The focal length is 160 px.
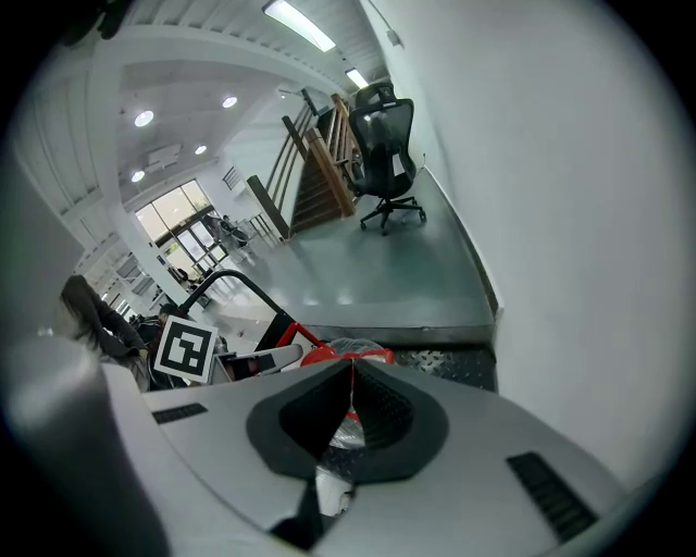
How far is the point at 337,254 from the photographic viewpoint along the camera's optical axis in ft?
4.661

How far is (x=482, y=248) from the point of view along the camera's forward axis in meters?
0.575

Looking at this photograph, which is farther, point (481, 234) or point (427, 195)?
point (427, 195)

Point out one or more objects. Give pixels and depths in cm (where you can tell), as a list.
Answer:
- staircase [321,178]
- black office chair [387,141]: 84.2 cm

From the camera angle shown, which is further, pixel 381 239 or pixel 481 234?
pixel 381 239

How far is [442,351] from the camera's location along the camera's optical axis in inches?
22.36

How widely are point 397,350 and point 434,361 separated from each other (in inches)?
6.25

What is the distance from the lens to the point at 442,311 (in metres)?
0.590

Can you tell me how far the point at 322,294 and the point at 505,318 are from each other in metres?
0.979

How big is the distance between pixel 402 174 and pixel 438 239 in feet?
1.700

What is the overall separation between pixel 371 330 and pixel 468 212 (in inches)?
29.34

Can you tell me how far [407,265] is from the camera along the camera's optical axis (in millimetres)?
920

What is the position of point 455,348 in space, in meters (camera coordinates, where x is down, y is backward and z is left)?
(0.248, -0.550, -0.392)

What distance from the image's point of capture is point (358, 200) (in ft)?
7.415

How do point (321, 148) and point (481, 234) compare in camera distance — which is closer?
point (481, 234)

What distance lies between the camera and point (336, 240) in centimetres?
163.0

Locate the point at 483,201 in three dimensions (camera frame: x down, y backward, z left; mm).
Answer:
(-298, -470, -474)

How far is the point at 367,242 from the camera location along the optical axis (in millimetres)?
1334
